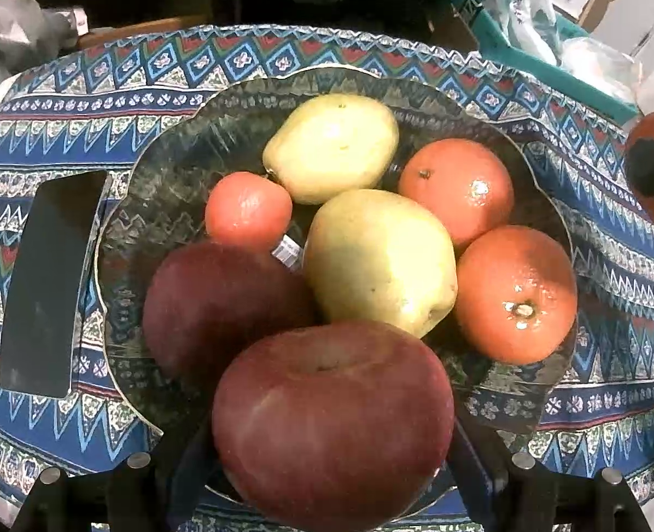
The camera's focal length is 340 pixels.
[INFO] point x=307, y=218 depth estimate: 20 centimetres
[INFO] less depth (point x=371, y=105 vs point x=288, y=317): point x=288, y=317
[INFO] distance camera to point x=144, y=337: 13 centimetres
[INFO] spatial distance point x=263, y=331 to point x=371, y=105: 13 centimetres
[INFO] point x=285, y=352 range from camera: 9 centimetres
